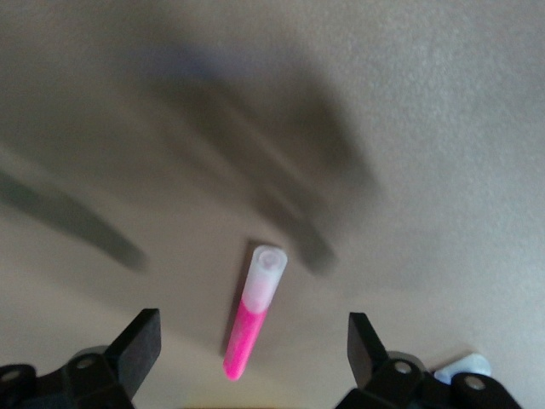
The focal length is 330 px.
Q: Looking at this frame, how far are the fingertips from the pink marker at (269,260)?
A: The gap between the jaw tips and the pink marker at (269,260) is about 4.4 centimetres.
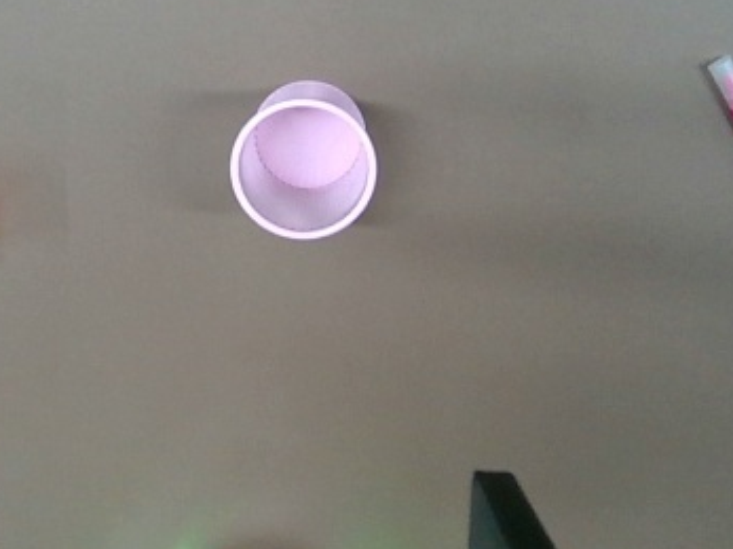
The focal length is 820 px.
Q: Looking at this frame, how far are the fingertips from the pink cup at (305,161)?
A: The gap between the jaw tips and the pink cup at (305,161) is about 43.8 centimetres.
